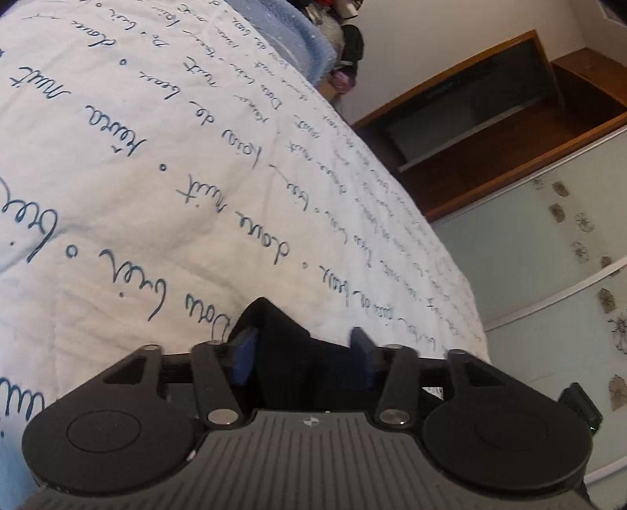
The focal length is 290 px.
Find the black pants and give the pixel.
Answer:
(290,334)

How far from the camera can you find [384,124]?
352.7 cm

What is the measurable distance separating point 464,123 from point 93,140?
3.684m

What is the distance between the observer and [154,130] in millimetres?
132

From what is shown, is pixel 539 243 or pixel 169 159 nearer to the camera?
pixel 169 159

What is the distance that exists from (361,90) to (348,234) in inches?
88.88

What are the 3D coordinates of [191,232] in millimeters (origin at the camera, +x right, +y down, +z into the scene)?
(-57, -15, 133)

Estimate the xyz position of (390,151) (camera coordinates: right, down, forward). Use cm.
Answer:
(104.0, -142.8, 344.2)

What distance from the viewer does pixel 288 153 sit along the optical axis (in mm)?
241

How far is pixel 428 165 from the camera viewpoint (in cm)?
257.3

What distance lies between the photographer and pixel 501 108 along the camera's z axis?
243.2cm

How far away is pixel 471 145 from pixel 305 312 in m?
2.849

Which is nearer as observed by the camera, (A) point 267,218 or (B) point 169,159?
(B) point 169,159

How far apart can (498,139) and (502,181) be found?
43.57 inches

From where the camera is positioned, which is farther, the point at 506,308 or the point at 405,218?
the point at 506,308

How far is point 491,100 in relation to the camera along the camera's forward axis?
8.556 feet

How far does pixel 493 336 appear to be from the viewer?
3.335 feet

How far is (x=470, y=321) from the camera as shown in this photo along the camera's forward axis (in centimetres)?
64.7
